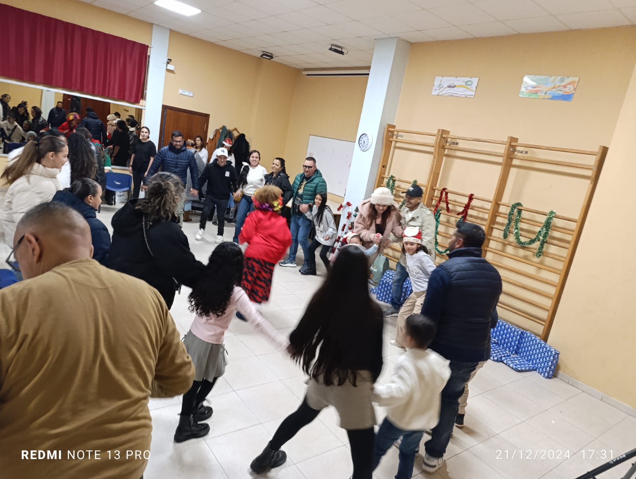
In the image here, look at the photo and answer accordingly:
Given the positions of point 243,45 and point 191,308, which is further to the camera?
point 243,45

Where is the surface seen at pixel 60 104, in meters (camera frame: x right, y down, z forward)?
(-4.63, -2.43, 7.23)

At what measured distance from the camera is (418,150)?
5832 mm

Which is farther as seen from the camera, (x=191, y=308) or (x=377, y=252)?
(x=377, y=252)

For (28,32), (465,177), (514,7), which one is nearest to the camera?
(514,7)

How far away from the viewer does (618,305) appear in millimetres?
3703

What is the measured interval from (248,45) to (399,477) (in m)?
7.98

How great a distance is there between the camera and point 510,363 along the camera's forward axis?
4.11 metres

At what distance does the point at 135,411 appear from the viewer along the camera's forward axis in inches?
42.4

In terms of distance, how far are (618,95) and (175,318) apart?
15.8ft

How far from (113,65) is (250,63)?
2.92 metres

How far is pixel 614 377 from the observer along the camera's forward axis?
3.71m

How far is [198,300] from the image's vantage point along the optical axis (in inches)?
81.4

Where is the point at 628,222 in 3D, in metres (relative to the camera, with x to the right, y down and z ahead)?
(2.83, -0.15, 3.66)

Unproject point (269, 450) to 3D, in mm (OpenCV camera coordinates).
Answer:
(-250, 1088, 2080)

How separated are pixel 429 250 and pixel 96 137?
6317mm

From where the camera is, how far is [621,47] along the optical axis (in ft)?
13.1

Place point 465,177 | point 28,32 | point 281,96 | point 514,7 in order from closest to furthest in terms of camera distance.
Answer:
1. point 514,7
2. point 465,177
3. point 28,32
4. point 281,96

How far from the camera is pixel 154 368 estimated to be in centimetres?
117

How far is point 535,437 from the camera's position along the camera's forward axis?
117 inches

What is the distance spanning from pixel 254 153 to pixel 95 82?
12.0 ft

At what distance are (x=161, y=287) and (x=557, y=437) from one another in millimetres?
3030
